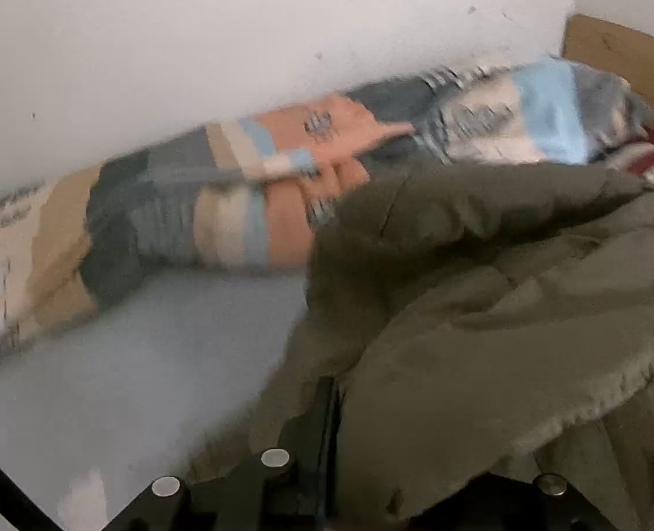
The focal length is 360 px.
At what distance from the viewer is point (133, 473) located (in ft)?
0.90

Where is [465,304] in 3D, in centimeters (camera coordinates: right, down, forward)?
(4.4, 1.2, 10.8)

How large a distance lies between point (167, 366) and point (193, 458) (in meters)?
0.13

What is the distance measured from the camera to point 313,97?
2.749 feet

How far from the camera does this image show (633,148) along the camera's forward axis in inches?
22.39

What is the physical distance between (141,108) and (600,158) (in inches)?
40.71

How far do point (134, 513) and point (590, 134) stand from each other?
717 mm

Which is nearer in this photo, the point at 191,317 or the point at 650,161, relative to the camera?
the point at 191,317

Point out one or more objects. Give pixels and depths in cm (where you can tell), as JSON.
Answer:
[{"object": "patchwork quilt", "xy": [140, 220], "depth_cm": 41.8}, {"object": "bed", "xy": [175, 348], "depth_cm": 39.5}, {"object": "olive-green garment", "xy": [507, 278]}]

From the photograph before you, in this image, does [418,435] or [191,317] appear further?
[191,317]

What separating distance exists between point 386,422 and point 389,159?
1.610ft

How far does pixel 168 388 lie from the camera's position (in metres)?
0.35

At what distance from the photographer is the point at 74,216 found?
420mm

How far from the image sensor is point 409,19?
748mm

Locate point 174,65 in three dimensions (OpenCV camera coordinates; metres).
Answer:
(-0.361, -0.467, 0.690)

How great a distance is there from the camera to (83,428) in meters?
0.31

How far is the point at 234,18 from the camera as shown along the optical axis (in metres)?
0.66
